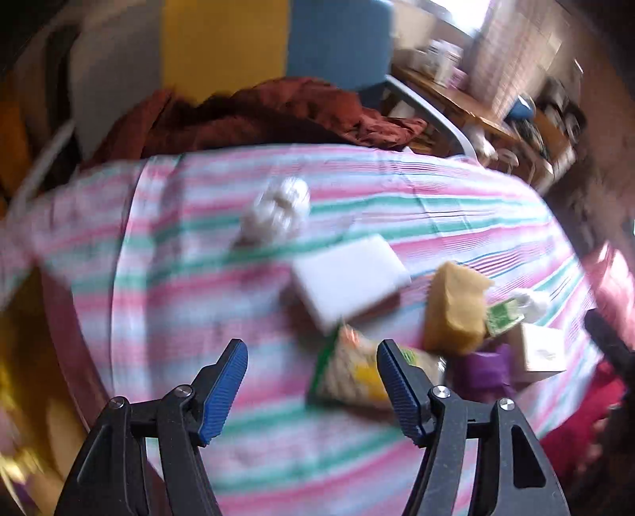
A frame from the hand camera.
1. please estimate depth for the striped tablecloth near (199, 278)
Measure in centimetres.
19.3 centimetres
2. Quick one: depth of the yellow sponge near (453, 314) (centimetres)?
16.5 centimetres
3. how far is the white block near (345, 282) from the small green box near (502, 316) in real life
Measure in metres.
0.174 metres
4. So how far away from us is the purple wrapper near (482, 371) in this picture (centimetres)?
16.3 centimetres
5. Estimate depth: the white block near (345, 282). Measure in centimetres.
19.1 centimetres
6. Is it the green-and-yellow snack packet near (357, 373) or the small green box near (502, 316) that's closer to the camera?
the green-and-yellow snack packet
